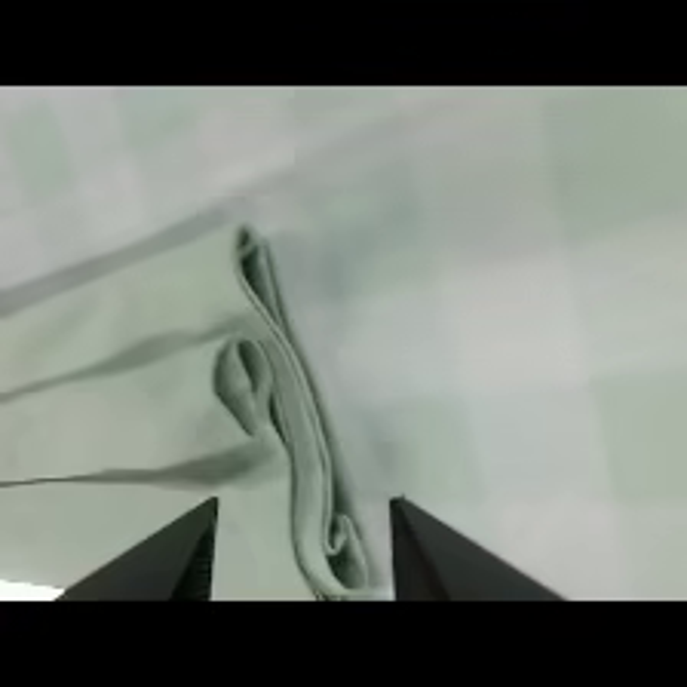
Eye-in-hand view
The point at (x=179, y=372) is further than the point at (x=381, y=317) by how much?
1.7 inches
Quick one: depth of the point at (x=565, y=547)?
9.0 inches
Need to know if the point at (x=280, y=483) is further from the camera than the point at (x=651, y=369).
Yes
